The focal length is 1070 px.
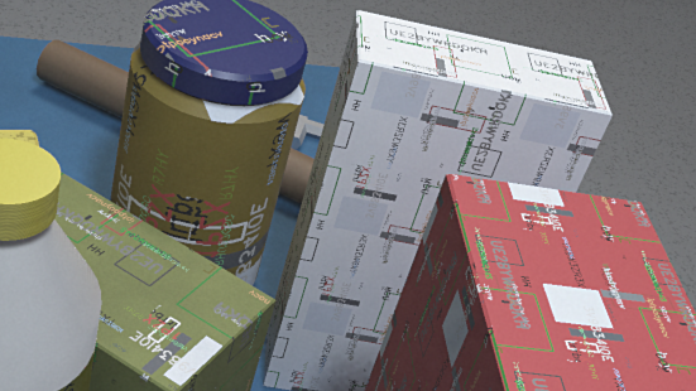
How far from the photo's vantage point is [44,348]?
1.006 ft

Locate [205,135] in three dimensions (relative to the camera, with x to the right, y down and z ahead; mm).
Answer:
(-57, -24, 427)

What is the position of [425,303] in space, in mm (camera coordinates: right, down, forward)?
(23, 33, 323)

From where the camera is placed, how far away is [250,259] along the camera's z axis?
0.486m

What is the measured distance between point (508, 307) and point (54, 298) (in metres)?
0.130

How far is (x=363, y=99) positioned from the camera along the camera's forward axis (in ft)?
1.245

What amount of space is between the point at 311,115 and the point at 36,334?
1.195 feet

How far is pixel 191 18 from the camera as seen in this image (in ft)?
1.449

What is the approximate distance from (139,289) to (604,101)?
18.3 centimetres

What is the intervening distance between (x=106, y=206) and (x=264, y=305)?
7.8 cm

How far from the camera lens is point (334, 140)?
39.2cm

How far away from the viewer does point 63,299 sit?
1.020 ft

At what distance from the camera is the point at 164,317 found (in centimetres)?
38.2

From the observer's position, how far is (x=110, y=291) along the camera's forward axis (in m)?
0.385

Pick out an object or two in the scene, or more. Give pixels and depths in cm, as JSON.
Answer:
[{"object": "jar", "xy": [210, 124], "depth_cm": 42.3}, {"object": "box", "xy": [396, 170], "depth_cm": 39.9}]
